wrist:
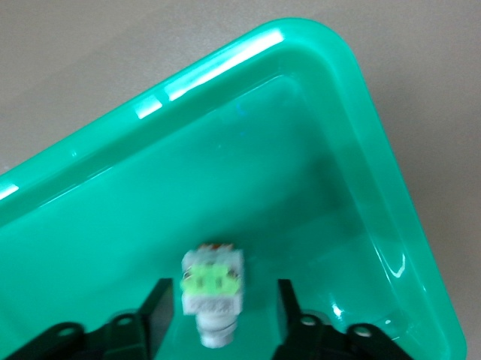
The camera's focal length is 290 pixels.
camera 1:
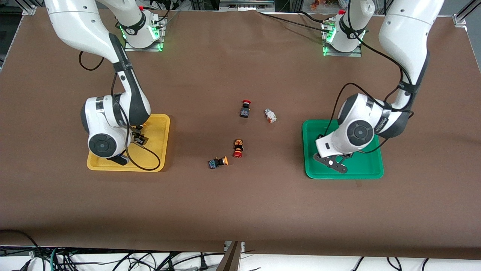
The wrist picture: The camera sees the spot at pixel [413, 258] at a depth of 6.9 inches.
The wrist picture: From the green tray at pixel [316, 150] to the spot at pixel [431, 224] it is 3.9 inches.
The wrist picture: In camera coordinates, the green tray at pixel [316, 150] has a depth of 7.3 inches.
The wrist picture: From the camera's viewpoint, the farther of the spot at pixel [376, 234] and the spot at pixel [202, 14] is the spot at pixel [376, 234].
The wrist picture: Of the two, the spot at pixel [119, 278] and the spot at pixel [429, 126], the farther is the spot at pixel [119, 278].
